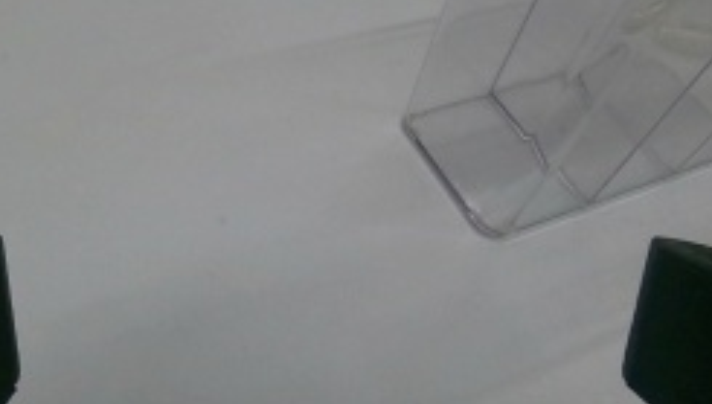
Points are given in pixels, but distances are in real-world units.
Pixel (x=233, y=402) and pixel (x=312, y=388): distance?
=> 22 mm
What's the camera depth reading for pixel (x=251, y=233)?
a) 56 mm
b) 194 mm
c) 104 mm
d) 359 mm
=> b)
Between pixel (x=82, y=100) and pixel (x=138, y=170), what's the distance?
a) 38 mm
b) 76 mm
=> a)
Measure pixel (x=489, y=265) to pixel (x=411, y=111), straight line.
a) 63 mm
b) 90 mm
=> a)
